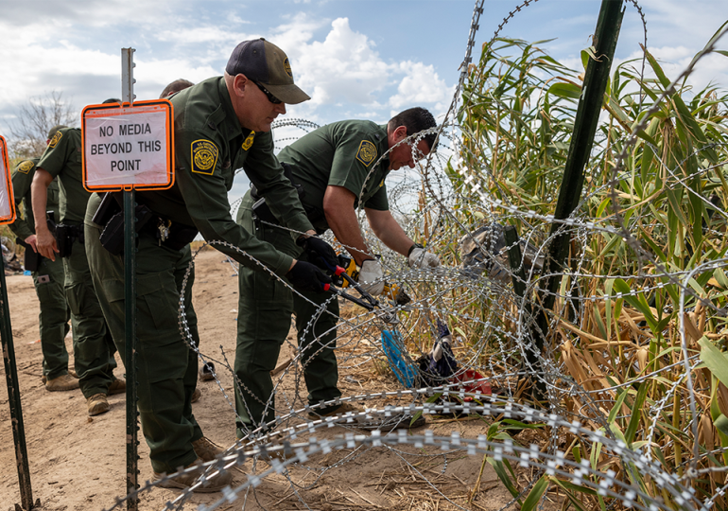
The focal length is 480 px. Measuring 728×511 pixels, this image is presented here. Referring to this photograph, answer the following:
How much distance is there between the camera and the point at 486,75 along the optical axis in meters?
3.01

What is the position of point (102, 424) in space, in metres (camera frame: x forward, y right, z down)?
(2.99, -1.62, 1.04)

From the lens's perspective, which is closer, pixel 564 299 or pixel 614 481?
pixel 614 481

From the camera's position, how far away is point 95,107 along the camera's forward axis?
1.80 meters

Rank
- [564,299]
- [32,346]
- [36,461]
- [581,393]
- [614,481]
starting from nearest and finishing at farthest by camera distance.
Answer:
[614,481]
[581,393]
[564,299]
[36,461]
[32,346]

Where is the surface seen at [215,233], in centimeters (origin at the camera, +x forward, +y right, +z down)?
(202, -62, -9)

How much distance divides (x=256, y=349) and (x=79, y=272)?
1.76 metres

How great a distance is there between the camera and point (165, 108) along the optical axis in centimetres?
175

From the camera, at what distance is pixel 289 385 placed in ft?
12.0

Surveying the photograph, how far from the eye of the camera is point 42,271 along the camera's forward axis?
394cm

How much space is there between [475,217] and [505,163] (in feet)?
1.83

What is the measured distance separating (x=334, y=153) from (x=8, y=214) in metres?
1.68

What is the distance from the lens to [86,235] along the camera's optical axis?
2.25 metres

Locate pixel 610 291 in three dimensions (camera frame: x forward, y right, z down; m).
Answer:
(1.63, 0.83, 0.12)

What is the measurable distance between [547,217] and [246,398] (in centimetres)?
209

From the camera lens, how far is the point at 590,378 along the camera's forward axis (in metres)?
1.65

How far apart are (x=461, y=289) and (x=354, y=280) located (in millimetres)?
1092

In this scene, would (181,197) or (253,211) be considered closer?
(181,197)

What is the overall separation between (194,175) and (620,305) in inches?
65.8

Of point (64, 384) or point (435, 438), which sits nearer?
point (435, 438)

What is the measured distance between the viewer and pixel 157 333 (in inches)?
83.8

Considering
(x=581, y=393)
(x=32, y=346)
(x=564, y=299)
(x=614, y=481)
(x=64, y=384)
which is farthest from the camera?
(x=32, y=346)

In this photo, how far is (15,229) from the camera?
4.19m
